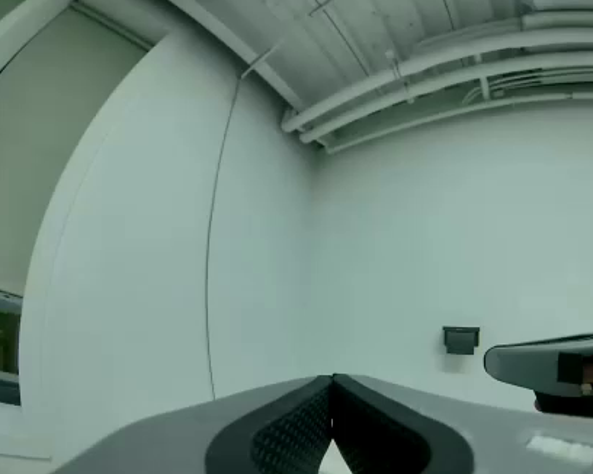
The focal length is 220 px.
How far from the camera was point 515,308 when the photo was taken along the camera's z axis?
71.3 cm

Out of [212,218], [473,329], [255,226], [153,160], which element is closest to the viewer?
[473,329]

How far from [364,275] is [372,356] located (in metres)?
0.53

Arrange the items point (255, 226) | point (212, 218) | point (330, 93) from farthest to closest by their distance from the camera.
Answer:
point (330, 93) → point (255, 226) → point (212, 218)

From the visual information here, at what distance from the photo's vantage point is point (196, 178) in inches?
49.09

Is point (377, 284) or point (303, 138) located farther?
point (303, 138)

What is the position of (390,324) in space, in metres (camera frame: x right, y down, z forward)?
(0.543, 0.516, 1.142)

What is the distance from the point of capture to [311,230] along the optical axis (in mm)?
1880

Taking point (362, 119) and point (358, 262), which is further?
point (362, 119)

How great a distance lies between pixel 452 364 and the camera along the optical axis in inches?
32.48

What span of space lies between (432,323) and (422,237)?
52.3cm

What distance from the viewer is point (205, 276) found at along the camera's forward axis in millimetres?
1184

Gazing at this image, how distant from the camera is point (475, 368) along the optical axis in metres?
0.74

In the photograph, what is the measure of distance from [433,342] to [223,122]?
187.6 cm

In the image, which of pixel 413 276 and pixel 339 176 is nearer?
pixel 413 276

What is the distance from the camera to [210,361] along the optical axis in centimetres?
107.6

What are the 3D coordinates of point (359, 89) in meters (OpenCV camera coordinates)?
(0.402, -1.046, 1.365)

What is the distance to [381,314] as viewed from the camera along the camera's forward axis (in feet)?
3.94

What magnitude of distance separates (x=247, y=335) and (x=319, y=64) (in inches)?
83.00

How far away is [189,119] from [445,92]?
1.99m

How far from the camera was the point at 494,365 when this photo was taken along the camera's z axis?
110 mm

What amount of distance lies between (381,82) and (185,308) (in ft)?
5.95

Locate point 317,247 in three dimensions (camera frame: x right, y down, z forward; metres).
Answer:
(0.168, 0.087, 1.763)
